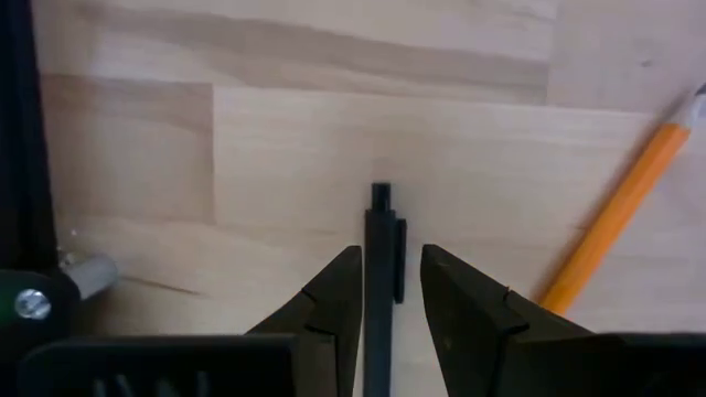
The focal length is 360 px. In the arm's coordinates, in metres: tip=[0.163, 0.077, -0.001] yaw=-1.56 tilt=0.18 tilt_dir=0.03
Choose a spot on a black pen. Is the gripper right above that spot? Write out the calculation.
Black pen: at (380, 254)
Spot straight below the gripper: (386, 254)
Offset right in the picture ≈ -0.002 m
Offset up in the picture ≈ 0.001 m
Picture right, in the arm's axes = (cos(yaw), sin(yaw)) = (cos(-1.56), sin(-1.56)) = (0.011, -1.000)
Picture up, in the arm's axes = (-sin(yaw), cos(yaw)) = (1.000, 0.011)
Move = offset right * picture right + offset up * picture up = -0.002 * (0.011, -1.000) + 0.001 * (1.000, 0.011) = (0.001, 0.002) m
Goal = tip + move = (0.163, 0.077) + (0.001, 0.002) = (0.164, 0.079) m
Distance to move = sqrt(0.001^2 + 0.002^2) = 0.002 m
Lined up (within 0.02 m)? 0.002 < 0.02, so yes
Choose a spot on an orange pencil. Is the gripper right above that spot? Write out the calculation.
Orange pencil: at (618, 215)
Spot straight below the gripper: (386, 254)
Offset right in the picture ≈ 0.075 m
Offset up in the picture ≈ 0.014 m
Picture right, in the arm's axes = (cos(yaw), sin(yaw)) = (cos(-1.56), sin(-1.56)) = (0.011, -1.000)
Picture up, in the arm's axes = (-sin(yaw), cos(yaw)) = (1.000, 0.011)
Move = offset right * picture right + offset up * picture up = 0.075 * (0.011, -1.000) + 0.014 * (1.000, 0.011) = (0.015, -0.075) m
Goal = tip + move = (0.163, 0.077) + (0.015, -0.075) = (0.178, 0.002) m
Distance to move = sqrt(0.015^2 + (-0.075)^2) = 0.076 m
Lined up (within 0.02 m)? 0.076 >= 0.02, so no
